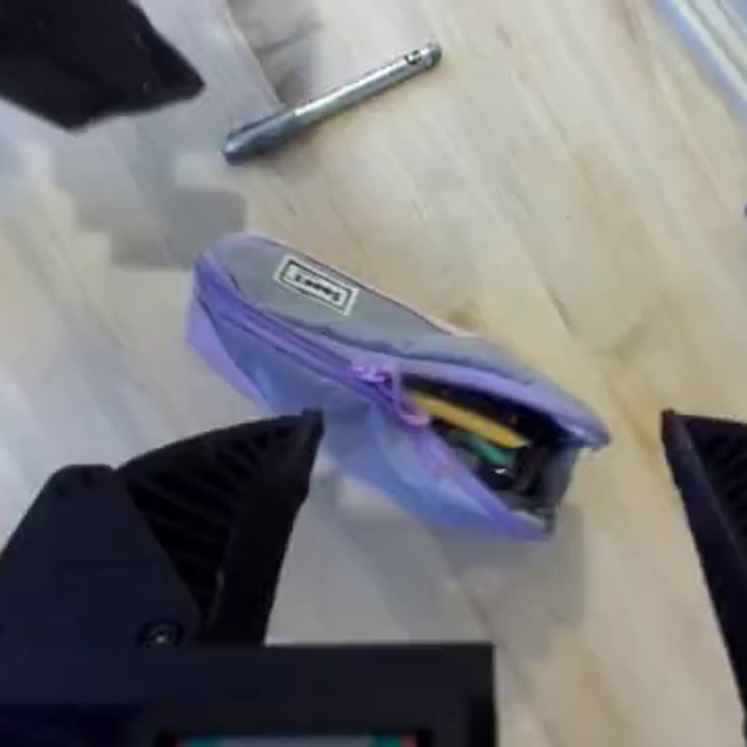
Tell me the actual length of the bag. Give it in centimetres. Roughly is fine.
close to 21 cm

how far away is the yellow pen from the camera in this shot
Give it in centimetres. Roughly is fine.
I'd say 37 cm.

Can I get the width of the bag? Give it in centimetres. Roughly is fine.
Best guess: 9 cm.

